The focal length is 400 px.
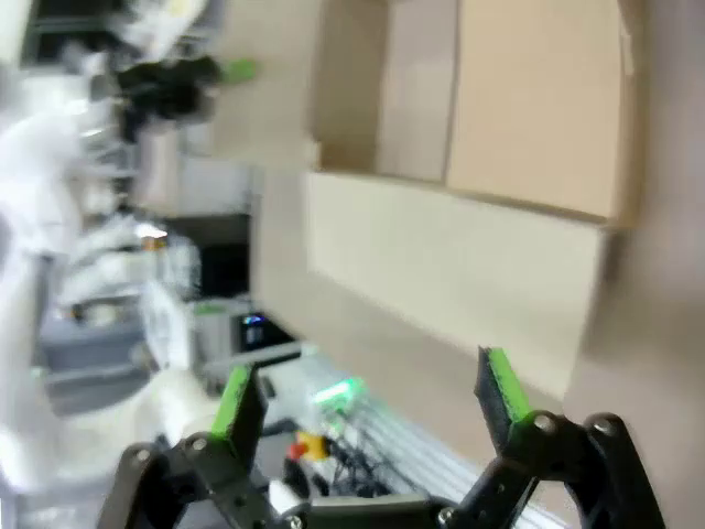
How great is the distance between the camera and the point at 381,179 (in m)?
0.388

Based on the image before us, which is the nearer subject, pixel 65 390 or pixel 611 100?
pixel 611 100

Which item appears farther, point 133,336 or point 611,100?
point 133,336

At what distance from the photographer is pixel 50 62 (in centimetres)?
401.7

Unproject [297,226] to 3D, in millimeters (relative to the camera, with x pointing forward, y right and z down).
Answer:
(704, -98, -86)

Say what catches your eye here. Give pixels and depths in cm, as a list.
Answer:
- box (529, 98): 23.4 cm

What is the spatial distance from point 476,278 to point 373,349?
0.296 meters

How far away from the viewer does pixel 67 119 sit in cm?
34.5

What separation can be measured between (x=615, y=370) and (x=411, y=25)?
1.502 feet

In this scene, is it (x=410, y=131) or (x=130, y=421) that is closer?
(x=410, y=131)

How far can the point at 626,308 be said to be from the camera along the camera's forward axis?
289 mm

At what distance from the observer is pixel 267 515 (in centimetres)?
7.6

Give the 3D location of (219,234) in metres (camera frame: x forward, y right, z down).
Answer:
(1.918, -0.663, -0.204)

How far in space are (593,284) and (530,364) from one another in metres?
0.078

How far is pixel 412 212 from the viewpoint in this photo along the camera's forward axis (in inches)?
13.55

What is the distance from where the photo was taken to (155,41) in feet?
6.091

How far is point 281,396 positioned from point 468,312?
0.557 metres

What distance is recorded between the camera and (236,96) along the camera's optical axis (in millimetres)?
427
